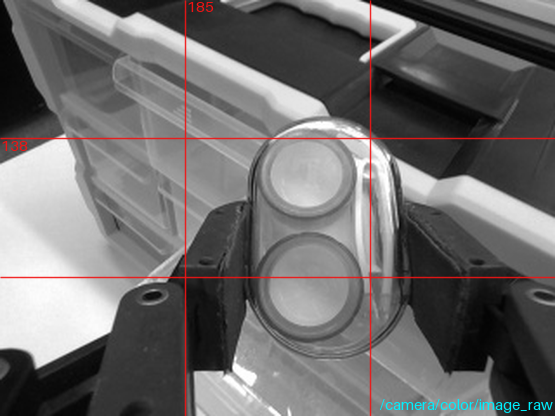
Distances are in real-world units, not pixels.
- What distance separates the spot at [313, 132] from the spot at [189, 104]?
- roughly 11.0 centimetres
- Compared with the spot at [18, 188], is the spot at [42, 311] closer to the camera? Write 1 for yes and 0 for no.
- 1
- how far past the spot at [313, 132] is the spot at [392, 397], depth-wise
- Roughly 16.2 centimetres.
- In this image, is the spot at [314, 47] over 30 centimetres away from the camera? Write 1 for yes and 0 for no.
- 0
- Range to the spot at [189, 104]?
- Somewhere near 18.8 centimetres.
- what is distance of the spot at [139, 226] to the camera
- I'd estimate 37.4 centimetres.
